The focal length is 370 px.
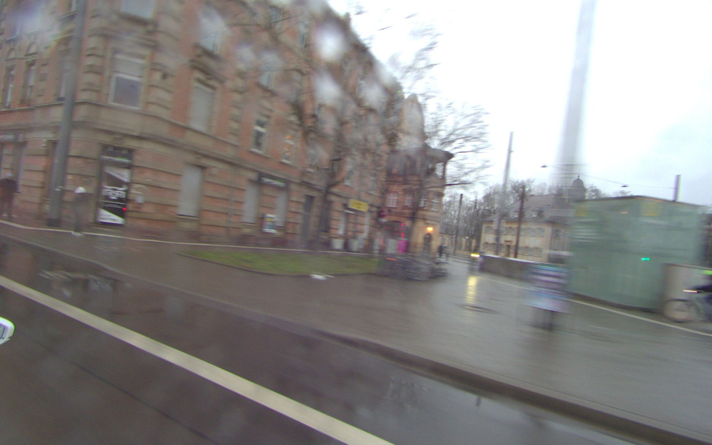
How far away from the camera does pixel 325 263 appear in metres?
14.9

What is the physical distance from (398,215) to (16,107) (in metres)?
35.2

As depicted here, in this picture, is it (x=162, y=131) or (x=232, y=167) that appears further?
(x=232, y=167)

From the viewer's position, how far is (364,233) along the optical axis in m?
32.7

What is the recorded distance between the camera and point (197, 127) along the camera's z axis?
56.2ft

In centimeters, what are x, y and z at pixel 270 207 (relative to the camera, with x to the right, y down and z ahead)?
(-520, -143, 2173)

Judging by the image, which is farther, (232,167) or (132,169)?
(232,167)

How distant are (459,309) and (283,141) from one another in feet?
55.3

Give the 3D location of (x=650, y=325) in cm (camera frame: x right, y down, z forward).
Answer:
(802, 247, 1004)

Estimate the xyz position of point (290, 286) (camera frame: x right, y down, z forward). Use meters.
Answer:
(-1.61, 1.26, 8.80)

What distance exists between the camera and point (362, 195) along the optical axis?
103ft

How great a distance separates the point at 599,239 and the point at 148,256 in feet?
55.1

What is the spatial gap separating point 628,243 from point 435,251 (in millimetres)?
31345

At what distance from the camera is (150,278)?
7828 millimetres

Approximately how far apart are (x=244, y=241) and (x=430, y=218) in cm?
2751

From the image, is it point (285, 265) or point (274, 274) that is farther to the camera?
point (285, 265)

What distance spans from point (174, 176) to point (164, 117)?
2.40 m

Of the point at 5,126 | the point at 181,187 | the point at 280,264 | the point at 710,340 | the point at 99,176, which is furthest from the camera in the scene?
the point at 5,126

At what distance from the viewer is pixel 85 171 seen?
47.4ft

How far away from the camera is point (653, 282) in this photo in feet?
44.8

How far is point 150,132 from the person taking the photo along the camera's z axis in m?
15.1

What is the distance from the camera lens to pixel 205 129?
57.4ft

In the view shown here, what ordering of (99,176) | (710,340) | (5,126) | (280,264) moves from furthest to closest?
(5,126)
(99,176)
(280,264)
(710,340)
